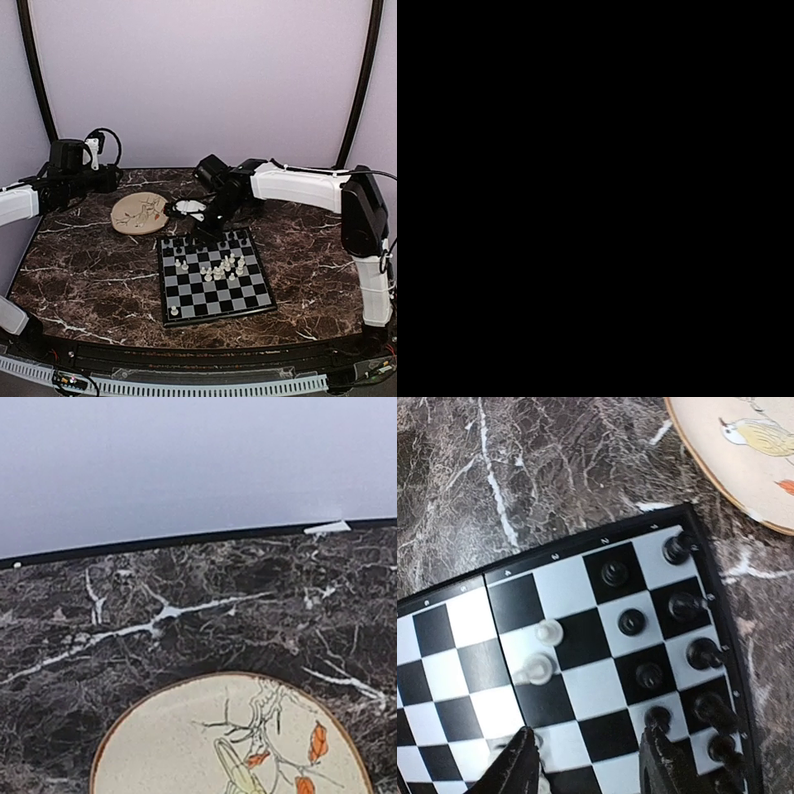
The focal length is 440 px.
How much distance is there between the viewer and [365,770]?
0.952ft

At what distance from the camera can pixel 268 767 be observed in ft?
1.023

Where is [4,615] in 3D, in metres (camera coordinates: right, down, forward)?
(-0.188, 0.019, 0.403)

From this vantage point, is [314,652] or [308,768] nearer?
[308,768]

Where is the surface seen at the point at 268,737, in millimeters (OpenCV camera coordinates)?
(53, 110, 328)

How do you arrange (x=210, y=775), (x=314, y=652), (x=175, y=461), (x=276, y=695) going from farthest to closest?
(x=175, y=461) → (x=314, y=652) → (x=276, y=695) → (x=210, y=775)

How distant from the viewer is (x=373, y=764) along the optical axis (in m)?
0.321

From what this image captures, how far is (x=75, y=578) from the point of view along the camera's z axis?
438 mm

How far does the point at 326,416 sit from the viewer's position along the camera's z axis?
16.42 inches

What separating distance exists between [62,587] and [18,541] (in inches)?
3.24

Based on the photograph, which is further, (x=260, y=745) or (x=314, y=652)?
(x=314, y=652)

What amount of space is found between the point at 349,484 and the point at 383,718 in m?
0.280

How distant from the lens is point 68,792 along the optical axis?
11.87 inches

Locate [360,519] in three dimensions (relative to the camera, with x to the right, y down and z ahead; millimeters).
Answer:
(208, -100, 544)

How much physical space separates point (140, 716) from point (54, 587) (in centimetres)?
17.7

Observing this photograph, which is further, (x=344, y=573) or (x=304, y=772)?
(x=344, y=573)

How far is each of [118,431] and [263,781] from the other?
1.057 ft

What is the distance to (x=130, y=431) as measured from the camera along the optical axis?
39.0cm

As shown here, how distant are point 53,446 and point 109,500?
0.087 metres

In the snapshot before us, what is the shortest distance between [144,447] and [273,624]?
0.680 ft

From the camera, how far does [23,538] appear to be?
0.454 meters

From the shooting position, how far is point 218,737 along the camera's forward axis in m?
0.327

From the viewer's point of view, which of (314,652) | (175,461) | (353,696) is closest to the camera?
(353,696)
